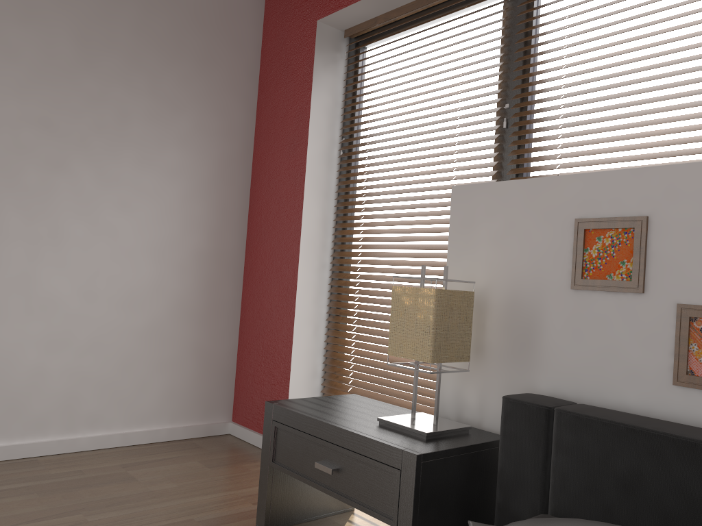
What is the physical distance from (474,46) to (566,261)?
3.56 feet

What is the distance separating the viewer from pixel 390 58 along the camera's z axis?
277cm

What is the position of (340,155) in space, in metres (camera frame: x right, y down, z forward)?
(-0.05, -0.54, 3.05)

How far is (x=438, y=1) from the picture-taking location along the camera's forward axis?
8.52 feet

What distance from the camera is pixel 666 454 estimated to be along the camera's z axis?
1320 millimetres

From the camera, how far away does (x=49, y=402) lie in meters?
2.66

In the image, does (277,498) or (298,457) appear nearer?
(298,457)

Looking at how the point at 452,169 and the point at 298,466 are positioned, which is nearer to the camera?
the point at 298,466

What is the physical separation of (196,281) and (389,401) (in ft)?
3.88

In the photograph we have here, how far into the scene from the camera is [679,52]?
73.9 inches

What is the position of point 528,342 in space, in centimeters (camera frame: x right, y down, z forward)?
(53, 24, 181)

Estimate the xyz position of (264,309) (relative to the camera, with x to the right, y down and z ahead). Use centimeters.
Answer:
(-44, 24, 310)

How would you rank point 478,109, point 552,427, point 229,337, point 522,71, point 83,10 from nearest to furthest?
1. point 552,427
2. point 522,71
3. point 478,109
4. point 83,10
5. point 229,337

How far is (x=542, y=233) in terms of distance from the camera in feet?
5.93

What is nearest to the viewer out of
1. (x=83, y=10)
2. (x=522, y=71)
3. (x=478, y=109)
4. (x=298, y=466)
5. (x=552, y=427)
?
(x=552, y=427)

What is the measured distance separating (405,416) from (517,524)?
81cm

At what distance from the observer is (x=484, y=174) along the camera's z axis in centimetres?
233

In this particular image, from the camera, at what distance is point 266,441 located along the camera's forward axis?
6.67ft

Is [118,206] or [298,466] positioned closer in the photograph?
[298,466]

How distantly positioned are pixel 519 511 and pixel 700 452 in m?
0.49

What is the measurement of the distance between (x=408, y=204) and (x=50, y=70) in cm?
166

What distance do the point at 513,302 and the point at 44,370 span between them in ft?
6.62

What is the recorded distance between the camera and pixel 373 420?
187 cm
